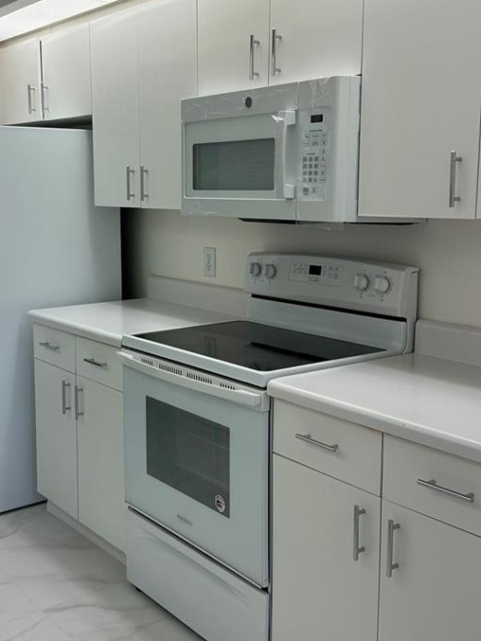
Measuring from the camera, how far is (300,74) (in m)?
2.44

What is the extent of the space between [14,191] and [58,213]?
22 cm

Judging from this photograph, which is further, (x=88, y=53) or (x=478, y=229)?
(x=88, y=53)

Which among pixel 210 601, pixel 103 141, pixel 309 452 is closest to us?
pixel 309 452

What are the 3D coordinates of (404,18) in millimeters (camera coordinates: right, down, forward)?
(425, -785, 2129)

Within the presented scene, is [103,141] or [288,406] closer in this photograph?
[288,406]

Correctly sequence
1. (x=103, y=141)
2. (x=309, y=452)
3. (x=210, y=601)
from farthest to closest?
(x=103, y=141) > (x=210, y=601) > (x=309, y=452)

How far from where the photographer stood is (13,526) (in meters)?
3.40

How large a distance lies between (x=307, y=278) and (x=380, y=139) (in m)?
0.69

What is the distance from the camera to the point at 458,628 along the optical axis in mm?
1786

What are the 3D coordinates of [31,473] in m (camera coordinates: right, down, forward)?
(-0.94, 0.69, 3.60)

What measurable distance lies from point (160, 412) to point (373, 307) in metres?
0.76

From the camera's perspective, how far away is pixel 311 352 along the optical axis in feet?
8.21

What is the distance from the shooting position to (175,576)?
2.63 meters

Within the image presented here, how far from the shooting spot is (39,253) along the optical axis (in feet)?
11.4

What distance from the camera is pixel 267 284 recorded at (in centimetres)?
298

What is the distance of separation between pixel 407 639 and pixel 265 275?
4.70ft

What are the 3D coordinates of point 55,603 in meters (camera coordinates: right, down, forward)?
(-0.64, 0.98, 2.78)

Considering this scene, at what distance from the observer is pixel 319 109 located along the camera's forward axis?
2305 mm

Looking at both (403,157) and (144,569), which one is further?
(144,569)

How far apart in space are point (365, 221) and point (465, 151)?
0.41 m

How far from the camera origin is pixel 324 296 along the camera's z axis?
109 inches

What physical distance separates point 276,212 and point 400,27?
25.3 inches
